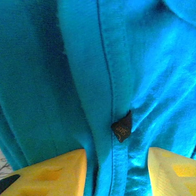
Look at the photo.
**What's the camera depth reading for the t-shirt at (166, 81) in meters?**
0.097

**how much up/down does the arm need to go, in the gripper's frame, to face the small dark tag at (122, 127) straight on
Report lengths in meters.**
up: 0.019

**Depth reading at the small dark tag at (122, 127) in meters?**
0.088

**Tell me whether the t-shirt at (166, 81) sits left of the fingers. (yes/no)**
No

**tell me up or down in the wrist image to point at the t-shirt at (166, 81)**
up

